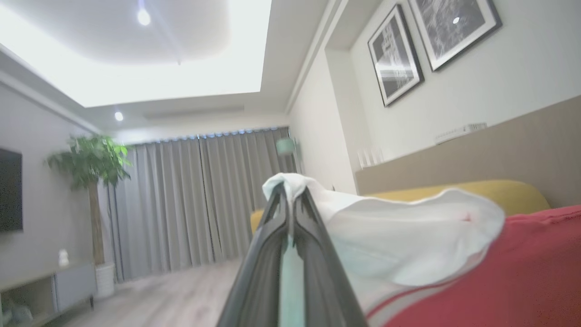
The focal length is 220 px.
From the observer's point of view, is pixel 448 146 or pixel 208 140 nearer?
pixel 448 146

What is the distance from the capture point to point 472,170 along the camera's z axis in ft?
3.22

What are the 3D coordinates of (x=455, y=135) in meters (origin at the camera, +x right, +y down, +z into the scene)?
(0.804, -0.184, 1.054)

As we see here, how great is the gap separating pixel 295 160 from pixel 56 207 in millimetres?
3217

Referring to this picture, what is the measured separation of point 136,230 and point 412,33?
410.6 cm

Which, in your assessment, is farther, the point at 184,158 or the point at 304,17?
the point at 184,158

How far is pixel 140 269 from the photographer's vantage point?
3.24 meters

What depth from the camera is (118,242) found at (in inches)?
127.32

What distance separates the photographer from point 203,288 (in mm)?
2286

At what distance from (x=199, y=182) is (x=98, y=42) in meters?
2.17

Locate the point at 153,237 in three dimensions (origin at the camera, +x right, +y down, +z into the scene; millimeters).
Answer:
(-2100, 993, 3353)

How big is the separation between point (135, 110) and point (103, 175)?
3.431 ft

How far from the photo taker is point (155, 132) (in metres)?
3.56

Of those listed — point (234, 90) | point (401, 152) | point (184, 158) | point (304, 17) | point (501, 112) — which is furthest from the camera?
point (184, 158)

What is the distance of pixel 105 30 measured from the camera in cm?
186.4

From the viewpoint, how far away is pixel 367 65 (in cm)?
203.5

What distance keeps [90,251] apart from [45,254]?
66.8 centimetres

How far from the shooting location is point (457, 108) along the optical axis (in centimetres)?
128.1

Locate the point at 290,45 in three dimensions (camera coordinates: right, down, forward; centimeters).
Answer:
(0.6, -143.2, 246.1)

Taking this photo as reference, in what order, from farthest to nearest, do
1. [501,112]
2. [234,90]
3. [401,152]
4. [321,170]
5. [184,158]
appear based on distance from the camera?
[184,158], [234,90], [321,170], [401,152], [501,112]

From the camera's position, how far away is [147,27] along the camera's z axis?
6.395 feet

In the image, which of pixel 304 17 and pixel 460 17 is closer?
pixel 460 17

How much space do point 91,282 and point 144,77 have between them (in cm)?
231.7
